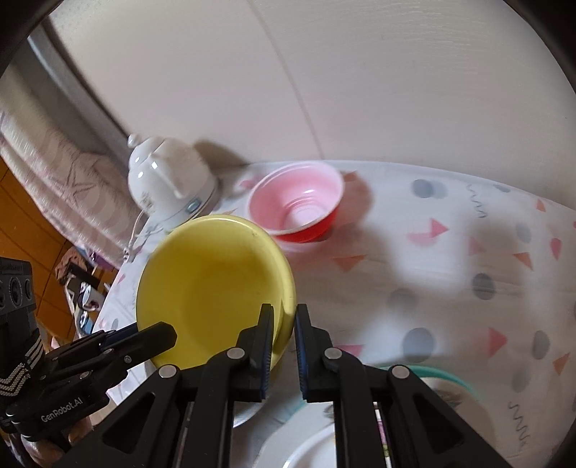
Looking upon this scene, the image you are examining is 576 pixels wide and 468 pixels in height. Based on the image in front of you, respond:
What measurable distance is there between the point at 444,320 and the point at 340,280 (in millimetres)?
114

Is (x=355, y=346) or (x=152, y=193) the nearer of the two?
(x=355, y=346)

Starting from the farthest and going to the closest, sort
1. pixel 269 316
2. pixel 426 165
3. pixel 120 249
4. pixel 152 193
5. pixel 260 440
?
pixel 120 249 > pixel 152 193 > pixel 426 165 > pixel 260 440 > pixel 269 316

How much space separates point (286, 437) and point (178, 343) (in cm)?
10.9

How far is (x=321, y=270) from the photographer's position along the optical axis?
235mm

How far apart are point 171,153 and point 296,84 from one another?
220mm

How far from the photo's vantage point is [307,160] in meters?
0.36

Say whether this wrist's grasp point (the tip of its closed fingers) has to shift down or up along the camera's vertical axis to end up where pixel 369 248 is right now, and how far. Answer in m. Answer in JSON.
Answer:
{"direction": "up", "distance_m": 0.039}

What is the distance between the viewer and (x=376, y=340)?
0.17 meters

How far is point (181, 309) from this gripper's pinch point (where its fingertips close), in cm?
8.6

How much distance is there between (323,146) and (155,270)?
296 mm

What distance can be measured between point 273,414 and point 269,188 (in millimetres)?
262

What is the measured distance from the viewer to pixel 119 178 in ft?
1.59

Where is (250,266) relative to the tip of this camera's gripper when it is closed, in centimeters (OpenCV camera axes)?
(-2.5, -2.5, 2.9)

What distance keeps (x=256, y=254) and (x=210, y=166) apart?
0.39 m

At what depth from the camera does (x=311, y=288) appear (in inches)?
8.93

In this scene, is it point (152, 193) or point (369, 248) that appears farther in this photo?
point (152, 193)

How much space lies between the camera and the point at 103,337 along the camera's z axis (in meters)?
0.12

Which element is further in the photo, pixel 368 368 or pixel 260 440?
pixel 260 440

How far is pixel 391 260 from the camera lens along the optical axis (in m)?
0.21

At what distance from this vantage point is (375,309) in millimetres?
190

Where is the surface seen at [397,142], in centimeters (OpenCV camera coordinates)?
(16.2, -15.4, 25.7)

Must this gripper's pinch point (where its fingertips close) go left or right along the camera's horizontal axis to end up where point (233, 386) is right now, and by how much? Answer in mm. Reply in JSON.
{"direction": "left", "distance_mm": 18}

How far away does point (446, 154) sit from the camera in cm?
23.2

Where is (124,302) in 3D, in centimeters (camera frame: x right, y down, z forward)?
(-31.8, 10.2, 34.9)

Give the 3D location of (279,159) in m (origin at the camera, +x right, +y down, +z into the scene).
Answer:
(-0.009, -0.165, 0.378)

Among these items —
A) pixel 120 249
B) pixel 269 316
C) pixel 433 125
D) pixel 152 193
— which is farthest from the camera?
pixel 120 249
